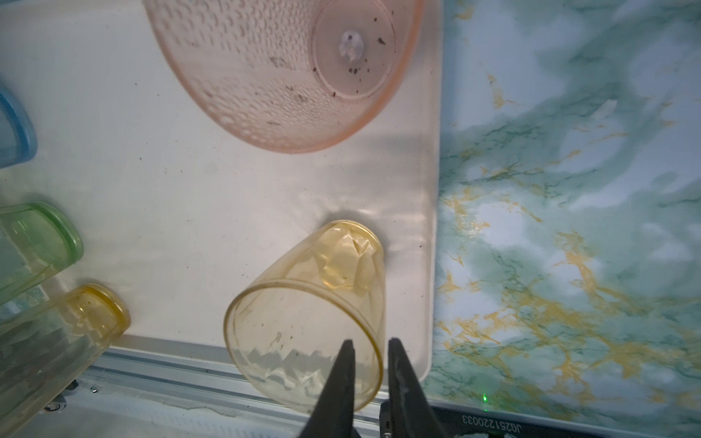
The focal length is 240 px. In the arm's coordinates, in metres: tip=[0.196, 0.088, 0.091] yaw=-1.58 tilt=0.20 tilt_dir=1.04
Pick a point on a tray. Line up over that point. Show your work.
Tray: at (188, 207)
Where the gripper would land: (369, 343)
Offset right in the picture ≈ -0.153 m
Offset up in the picture ≈ 0.018 m
Picture right, in the arm's axes = (cos(yaw), sin(yaw)) = (cos(-1.58), sin(-1.58)) = (-0.009, -1.000)
Picture up, in the arm's axes = (-sin(yaw), cos(yaw)) = (1.000, -0.009)
Move = offset right × picture right + offset up × picture up = -0.153 × (-0.009, -1.000) + 0.018 × (1.000, -0.009) = (0.019, 0.153) m
Goal = tip + move = (0.196, 0.088) + (0.019, 0.153) = (0.215, 0.241) m
Distance to move = √(0.019² + 0.153²) = 0.154 m
Lined up already (within 0.02 m)? 0.154 ≥ 0.02, so no
